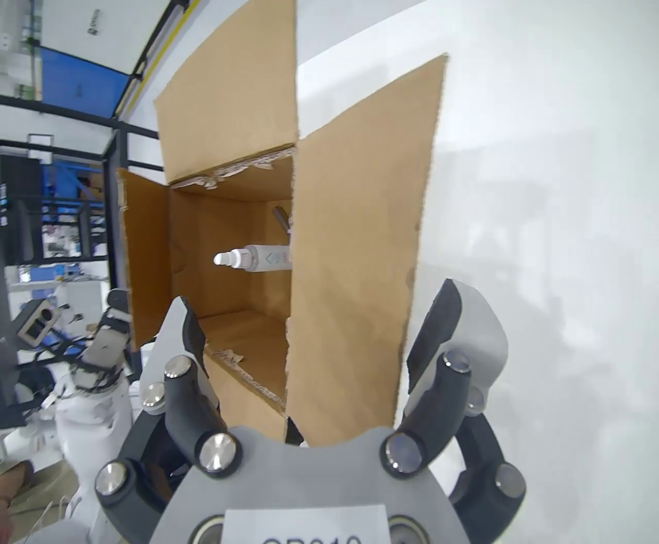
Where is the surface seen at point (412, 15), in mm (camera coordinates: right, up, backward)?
(110, 307, -263)

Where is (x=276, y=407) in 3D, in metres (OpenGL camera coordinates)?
(-0.041, -0.127, -0.245)

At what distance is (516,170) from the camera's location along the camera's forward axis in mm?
220

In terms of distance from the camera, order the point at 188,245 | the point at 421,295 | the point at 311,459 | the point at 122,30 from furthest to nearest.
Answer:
the point at 122,30, the point at 188,245, the point at 421,295, the point at 311,459

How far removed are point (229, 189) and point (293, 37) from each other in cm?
23.2

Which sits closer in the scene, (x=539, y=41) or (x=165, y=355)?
(x=165, y=355)

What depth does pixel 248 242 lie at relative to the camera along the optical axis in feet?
1.658

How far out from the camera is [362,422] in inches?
5.92

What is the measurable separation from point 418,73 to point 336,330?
5.56 inches

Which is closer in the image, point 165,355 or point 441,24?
point 165,355

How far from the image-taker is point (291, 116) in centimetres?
18.9

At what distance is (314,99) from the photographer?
0.382 m

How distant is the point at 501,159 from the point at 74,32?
3520mm

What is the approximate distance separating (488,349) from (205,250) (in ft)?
1.496

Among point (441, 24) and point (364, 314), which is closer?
point (364, 314)

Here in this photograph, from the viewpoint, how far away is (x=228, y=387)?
0.296 metres

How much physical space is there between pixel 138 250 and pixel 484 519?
0.414m

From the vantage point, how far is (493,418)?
0.829ft

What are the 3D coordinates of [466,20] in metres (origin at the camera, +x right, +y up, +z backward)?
(0.152, 0.264, -0.227)

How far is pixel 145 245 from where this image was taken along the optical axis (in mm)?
353

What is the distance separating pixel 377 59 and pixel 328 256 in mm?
306

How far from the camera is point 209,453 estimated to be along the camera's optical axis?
0.061m

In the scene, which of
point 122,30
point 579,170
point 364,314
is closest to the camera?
point 364,314
